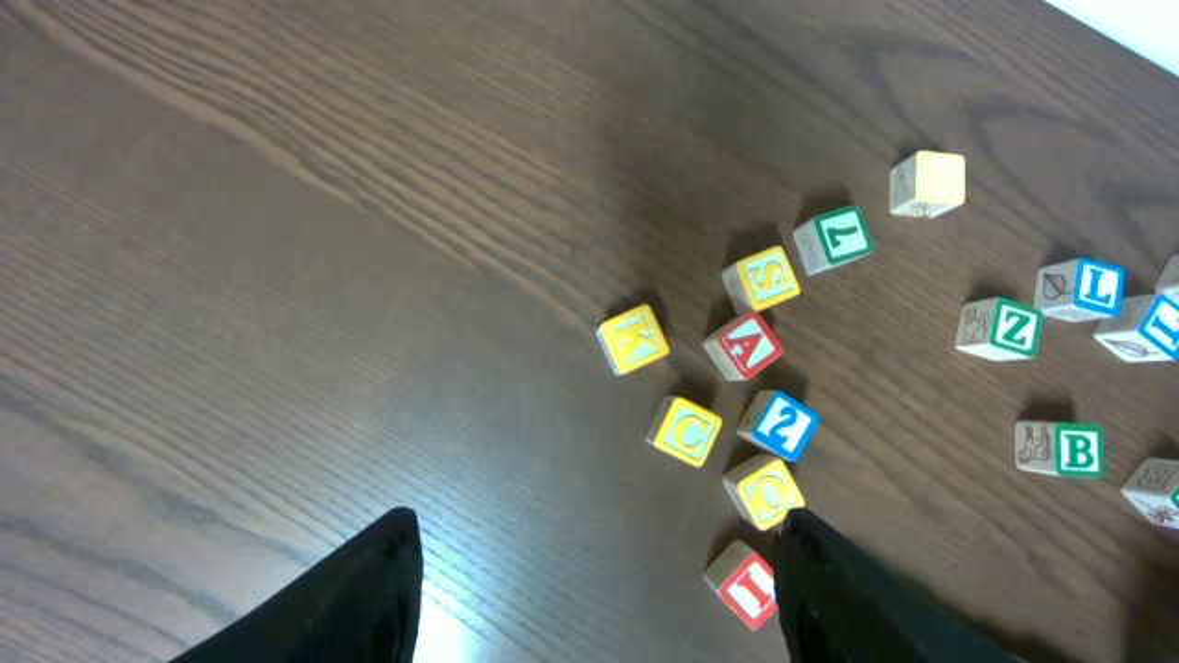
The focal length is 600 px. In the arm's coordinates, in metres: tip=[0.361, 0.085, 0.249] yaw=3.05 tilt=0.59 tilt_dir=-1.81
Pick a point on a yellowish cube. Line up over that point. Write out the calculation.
Yellowish cube: at (686, 426)
Going straight down, the gripper lands at: (547, 444)
Gap right in the picture ~ 0.074 m
Gap up in the picture ~ 0.012 m
Picture right, in the arm's axes = (cos(yaw), sin(yaw)) = (cos(3.05), sin(3.05)) = (-0.996, 0.091)
Picture up, in the arm's axes = (-sin(yaw), cos(yaw)) = (-0.091, -0.996)
Move = gap right * picture right + gap up * picture up = 0.074 * (-0.996, 0.091) + 0.012 * (-0.091, -0.996) = (-0.075, -0.005) m
Goal = tip + move = (0.361, 0.085) + (-0.075, -0.005) = (0.286, 0.080) m
Distance to move = sqrt((-0.075)**2 + (-0.005)**2) = 0.075 m
Lined up before moving (within 0.02 m)? 0.075 >= 0.02, so no
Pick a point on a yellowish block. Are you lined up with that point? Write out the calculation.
Yellowish block: at (927, 181)
Going straight down, the gripper lands at: (547, 444)
Gap right in the picture ~ 0.220 m
Gap up in the picture ~ 0.156 m
Picture right, in the arm's axes = (cos(yaw), sin(yaw)) = (cos(3.05), sin(3.05)) = (-0.996, 0.091)
Picture up, in the arm's axes = (-sin(yaw), cos(yaw)) = (-0.091, -0.996)
Move = gap right * picture right + gap up * picture up = 0.220 * (-0.996, 0.091) + 0.156 * (-0.091, -0.996) = (-0.233, -0.135) m
Goal = tip + move = (0.361, 0.085) + (-0.233, -0.135) = (0.128, -0.050) m
Distance to move = sqrt((-0.233)**2 + (-0.135)**2) = 0.269 m
Lined up (within 0.02 m)? 0.269 >= 0.02, so no
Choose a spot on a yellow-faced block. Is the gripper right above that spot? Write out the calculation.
Yellow-faced block: at (632, 339)
Going straight down, the gripper lands at: (547, 444)
Gap right in the picture ~ 0.045 m
Gap up in the picture ~ 0.058 m
Picture right, in the arm's axes = (cos(yaw), sin(yaw)) = (cos(3.05), sin(3.05)) = (-0.996, 0.091)
Picture up, in the arm's axes = (-sin(yaw), cos(yaw)) = (-0.091, -0.996)
Move = gap right * picture right + gap up * picture up = 0.045 * (-0.996, 0.091) + 0.058 * (-0.091, -0.996) = (-0.050, -0.054) m
Goal = tip + move = (0.361, 0.085) + (-0.050, -0.054) = (0.311, 0.031) m
Distance to move = sqrt((-0.050)**2 + (-0.054)**2) = 0.074 m
Lined up (within 0.02 m)? 0.074 >= 0.02, so no
